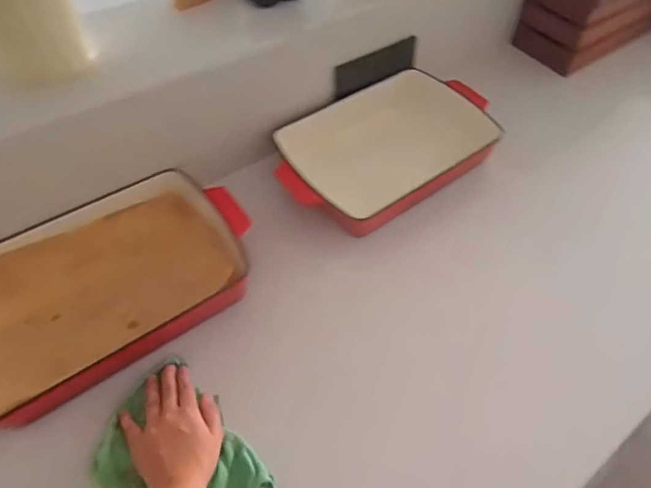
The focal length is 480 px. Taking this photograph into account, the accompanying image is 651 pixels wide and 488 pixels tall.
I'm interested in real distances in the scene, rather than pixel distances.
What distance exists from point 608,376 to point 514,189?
0.338m

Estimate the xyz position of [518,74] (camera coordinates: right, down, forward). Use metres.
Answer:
(0.415, -0.363, 0.971)

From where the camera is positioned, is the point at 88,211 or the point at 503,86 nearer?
the point at 88,211

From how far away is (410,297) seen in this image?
2.501 feet

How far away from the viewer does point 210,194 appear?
2.269 feet

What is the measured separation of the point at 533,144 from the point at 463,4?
30.9cm

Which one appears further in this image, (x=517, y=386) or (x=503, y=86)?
(x=503, y=86)

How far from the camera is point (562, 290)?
2.352ft

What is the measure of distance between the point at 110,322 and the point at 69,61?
0.331 metres

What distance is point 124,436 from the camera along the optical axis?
55.5 cm

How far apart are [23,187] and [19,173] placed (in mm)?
29

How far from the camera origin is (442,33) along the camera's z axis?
0.912 metres

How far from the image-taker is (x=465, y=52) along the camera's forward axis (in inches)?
37.15

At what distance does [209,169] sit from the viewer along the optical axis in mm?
792

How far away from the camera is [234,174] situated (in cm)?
79.5

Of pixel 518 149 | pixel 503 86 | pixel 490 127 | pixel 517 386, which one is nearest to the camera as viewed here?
pixel 517 386

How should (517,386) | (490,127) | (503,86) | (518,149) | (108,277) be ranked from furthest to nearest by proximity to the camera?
(503,86), (518,149), (490,127), (108,277), (517,386)

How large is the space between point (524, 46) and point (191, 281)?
0.807m

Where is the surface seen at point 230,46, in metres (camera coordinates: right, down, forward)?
(-0.137, -0.292, 0.718)

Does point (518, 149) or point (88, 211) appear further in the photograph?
point (518, 149)

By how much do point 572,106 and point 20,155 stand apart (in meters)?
0.975

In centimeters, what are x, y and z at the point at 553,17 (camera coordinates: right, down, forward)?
(45.2, -44.7, 88.3)

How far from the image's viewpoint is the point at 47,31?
57.9cm
